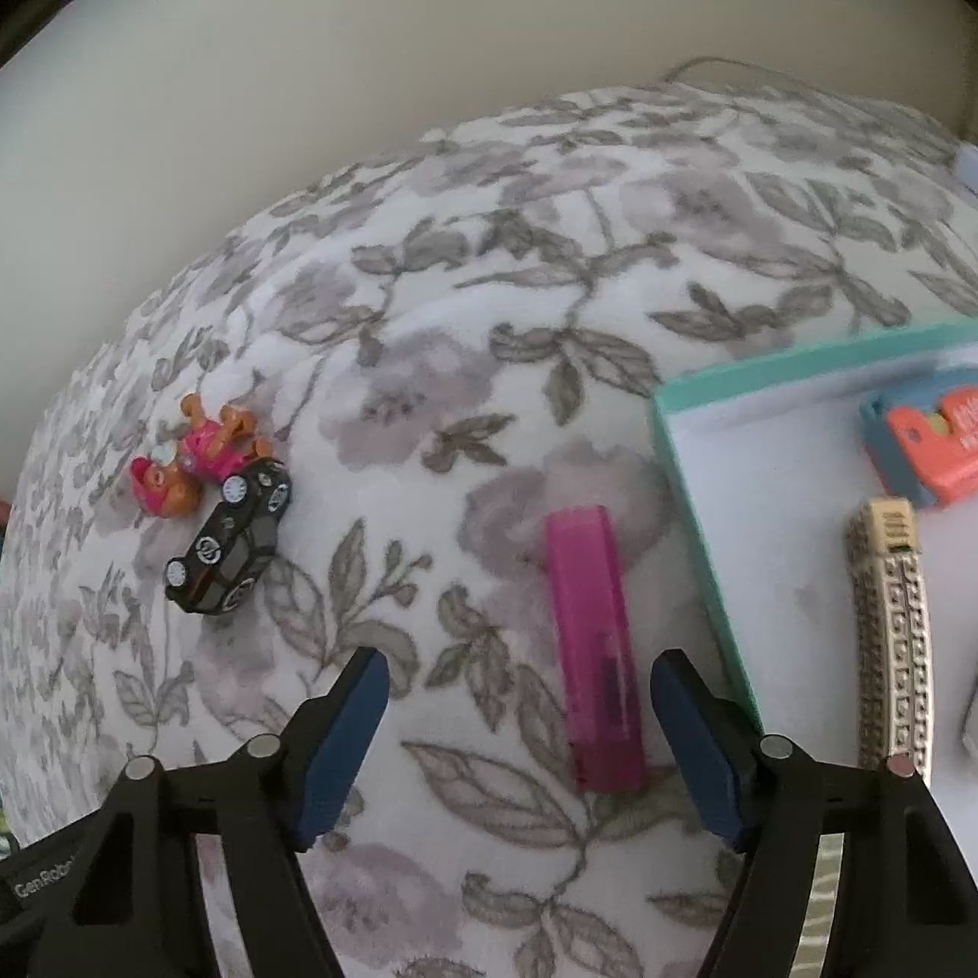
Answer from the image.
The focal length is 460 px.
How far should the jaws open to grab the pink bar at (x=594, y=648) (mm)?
20 mm
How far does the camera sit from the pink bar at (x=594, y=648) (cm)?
12.0 cm
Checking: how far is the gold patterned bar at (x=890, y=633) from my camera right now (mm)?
84 mm
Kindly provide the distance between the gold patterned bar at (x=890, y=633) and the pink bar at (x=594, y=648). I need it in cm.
7.9 cm
